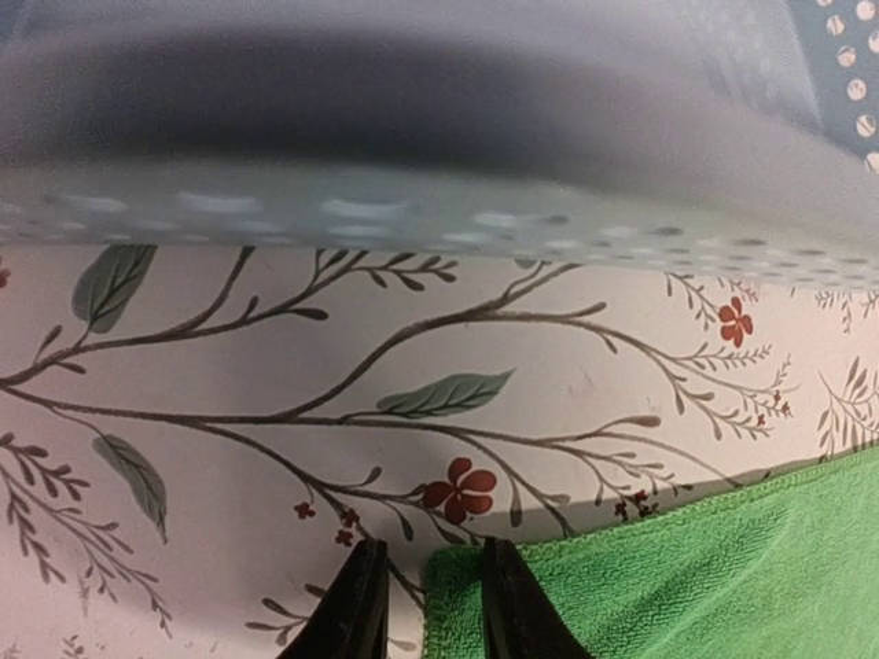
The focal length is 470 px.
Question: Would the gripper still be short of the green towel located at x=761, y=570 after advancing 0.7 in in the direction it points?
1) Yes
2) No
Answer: 2) No

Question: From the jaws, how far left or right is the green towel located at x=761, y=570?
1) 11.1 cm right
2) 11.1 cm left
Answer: 1) 11.1 cm right

